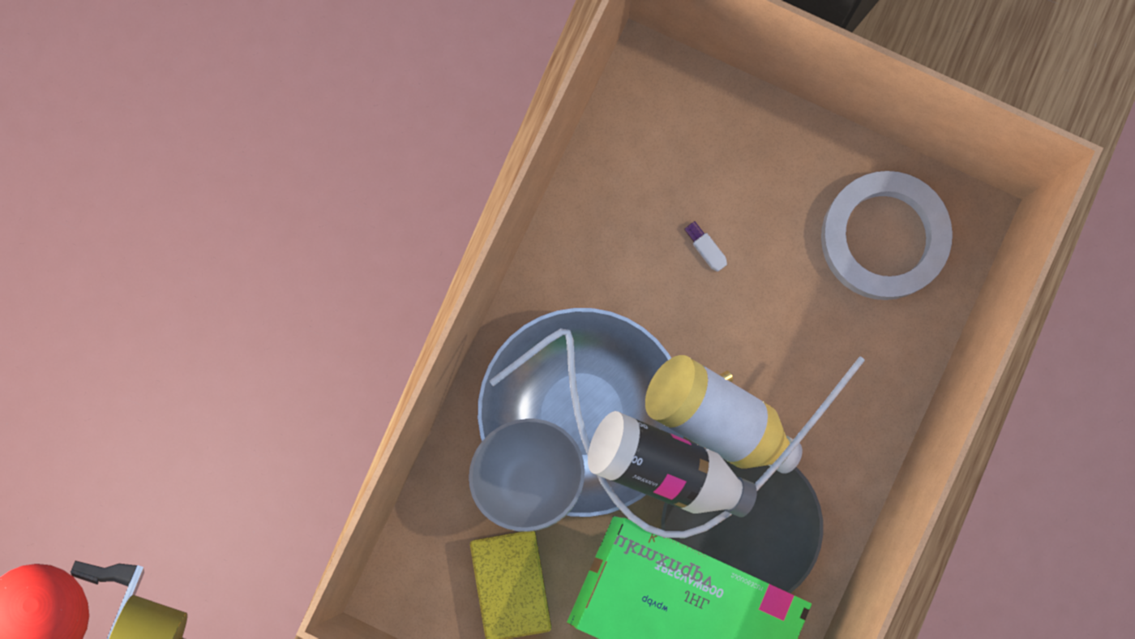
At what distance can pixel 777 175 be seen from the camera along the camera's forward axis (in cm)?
153.5

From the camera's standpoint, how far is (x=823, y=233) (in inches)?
59.76

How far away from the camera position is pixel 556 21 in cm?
239.6

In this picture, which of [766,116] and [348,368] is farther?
[348,368]

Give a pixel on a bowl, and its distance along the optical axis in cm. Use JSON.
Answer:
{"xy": [527, 474], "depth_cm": 145.4}

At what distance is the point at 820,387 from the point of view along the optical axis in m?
1.516

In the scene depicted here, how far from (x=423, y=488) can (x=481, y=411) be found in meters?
0.098

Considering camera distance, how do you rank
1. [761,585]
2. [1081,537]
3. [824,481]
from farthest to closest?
[1081,537], [824,481], [761,585]

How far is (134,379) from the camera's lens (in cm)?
234.6

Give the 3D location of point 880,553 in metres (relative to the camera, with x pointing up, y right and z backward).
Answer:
(-0.195, 0.260, -1.419)

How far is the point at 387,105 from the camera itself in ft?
7.823

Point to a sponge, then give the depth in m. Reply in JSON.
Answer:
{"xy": [511, 585], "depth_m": 1.469}

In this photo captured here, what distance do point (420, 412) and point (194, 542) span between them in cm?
106.0

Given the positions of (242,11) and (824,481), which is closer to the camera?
(824,481)

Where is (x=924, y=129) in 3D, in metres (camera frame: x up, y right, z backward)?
(0.163, 0.307, -1.464)

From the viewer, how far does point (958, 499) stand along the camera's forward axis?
1.509 meters

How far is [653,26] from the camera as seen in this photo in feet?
5.051

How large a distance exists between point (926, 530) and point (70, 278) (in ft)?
4.777

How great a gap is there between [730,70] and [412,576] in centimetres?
53.6
